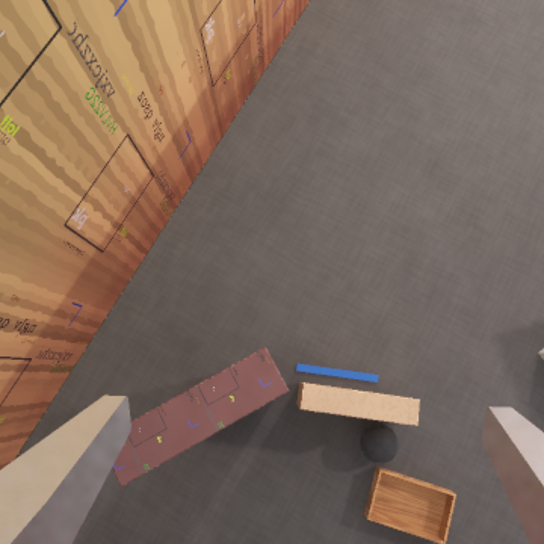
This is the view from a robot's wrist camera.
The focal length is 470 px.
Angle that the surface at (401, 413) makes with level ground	0°
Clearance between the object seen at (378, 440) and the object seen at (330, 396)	0.007 m
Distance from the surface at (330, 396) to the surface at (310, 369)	0.089 m
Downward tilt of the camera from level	78°
